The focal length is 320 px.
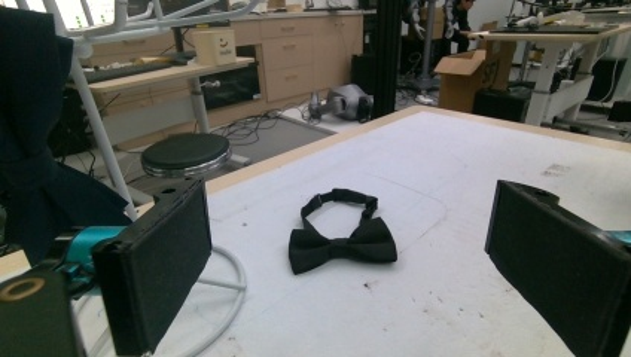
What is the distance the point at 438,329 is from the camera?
23.4cm

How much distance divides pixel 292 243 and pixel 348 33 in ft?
11.24

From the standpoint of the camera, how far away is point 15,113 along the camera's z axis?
0.17m

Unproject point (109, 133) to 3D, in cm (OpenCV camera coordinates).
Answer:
(-103.5, -22.7, 160.8)

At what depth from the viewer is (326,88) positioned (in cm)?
338.8

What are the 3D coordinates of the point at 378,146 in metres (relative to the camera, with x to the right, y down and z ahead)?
(0.107, -0.054, 0.549)

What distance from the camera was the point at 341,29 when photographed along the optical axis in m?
3.25

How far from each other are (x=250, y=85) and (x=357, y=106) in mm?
996

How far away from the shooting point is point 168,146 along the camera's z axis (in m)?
1.20

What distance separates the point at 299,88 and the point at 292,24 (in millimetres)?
576

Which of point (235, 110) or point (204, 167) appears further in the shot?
point (235, 110)

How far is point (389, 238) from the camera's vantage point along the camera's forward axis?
303mm

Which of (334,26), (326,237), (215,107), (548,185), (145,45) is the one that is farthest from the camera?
(334,26)

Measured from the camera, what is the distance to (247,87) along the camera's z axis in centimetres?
286.1

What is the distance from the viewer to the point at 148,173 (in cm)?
111.0

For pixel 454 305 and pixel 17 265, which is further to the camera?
pixel 17 265

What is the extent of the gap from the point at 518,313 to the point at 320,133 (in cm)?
230.7

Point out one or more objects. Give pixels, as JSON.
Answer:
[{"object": "bow tie", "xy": [343, 240]}]
